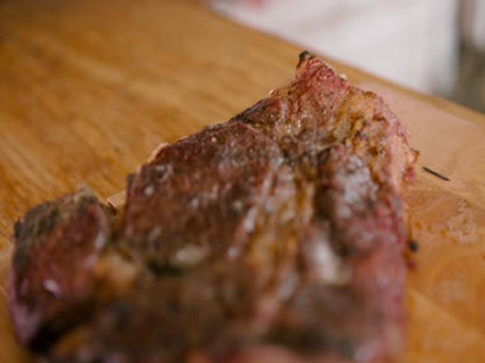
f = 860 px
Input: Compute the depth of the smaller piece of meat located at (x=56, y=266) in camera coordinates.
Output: The distance from the camera to the smaller piece of meat located at (x=56, y=266) is 0.31 m.
